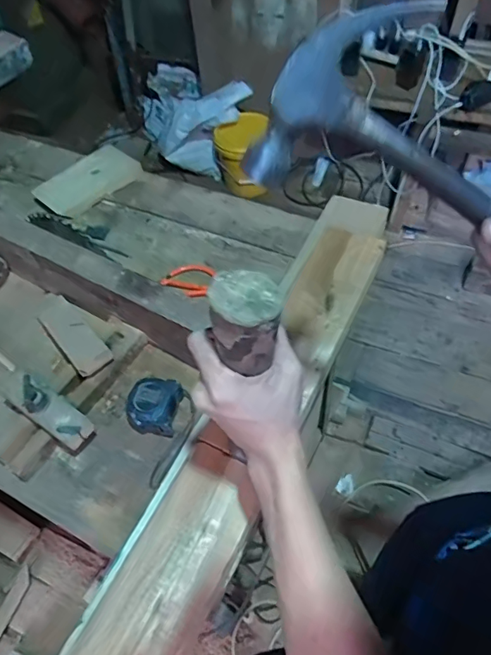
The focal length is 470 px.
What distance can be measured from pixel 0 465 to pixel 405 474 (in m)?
1.142

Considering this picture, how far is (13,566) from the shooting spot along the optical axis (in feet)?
3.829

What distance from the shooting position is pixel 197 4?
80.75 inches

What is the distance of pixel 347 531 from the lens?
1289 millimetres

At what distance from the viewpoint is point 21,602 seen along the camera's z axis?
1.141 m

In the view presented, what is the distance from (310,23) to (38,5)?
125.0cm

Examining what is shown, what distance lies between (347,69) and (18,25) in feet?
4.954

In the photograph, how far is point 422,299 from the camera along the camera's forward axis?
1.754 metres

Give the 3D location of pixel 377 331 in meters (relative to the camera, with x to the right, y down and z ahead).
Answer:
(0.465, 0.015, 1.673)

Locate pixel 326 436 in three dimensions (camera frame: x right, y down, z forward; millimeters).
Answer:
(250, 336, 1459)

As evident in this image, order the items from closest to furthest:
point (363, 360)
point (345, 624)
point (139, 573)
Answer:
point (345, 624) < point (139, 573) < point (363, 360)

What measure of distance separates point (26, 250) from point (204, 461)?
434mm

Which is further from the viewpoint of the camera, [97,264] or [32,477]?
[97,264]

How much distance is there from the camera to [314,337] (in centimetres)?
58.9

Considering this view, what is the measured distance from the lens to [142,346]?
704 mm

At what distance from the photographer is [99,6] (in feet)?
7.241

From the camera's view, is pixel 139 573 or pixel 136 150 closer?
pixel 139 573

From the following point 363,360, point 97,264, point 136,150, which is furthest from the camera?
point 136,150

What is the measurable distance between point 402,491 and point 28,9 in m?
2.478

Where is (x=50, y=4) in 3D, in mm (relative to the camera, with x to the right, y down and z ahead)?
(-887, -1468, 2155)

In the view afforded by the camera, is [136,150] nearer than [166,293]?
No

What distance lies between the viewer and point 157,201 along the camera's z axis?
923 millimetres

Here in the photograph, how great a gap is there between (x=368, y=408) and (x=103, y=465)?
1.067m
